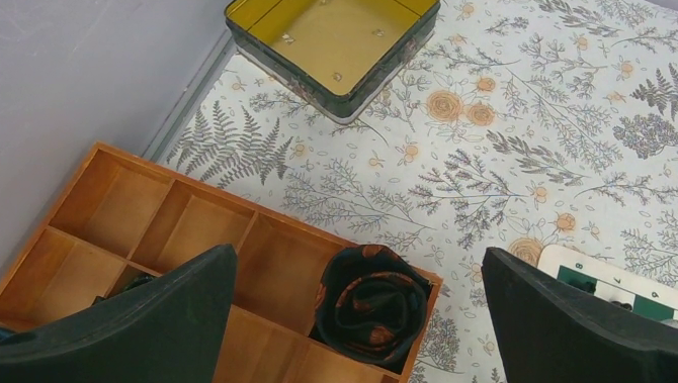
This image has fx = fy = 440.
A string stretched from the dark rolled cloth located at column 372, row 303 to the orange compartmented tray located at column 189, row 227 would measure 20.0cm.
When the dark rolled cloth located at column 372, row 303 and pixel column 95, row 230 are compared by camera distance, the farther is pixel column 95, row 230.
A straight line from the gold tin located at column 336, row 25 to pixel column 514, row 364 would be 47.0cm long.
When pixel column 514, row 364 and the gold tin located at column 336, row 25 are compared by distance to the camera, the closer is pixel column 514, row 364.
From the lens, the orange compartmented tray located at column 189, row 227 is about 43.4cm away.
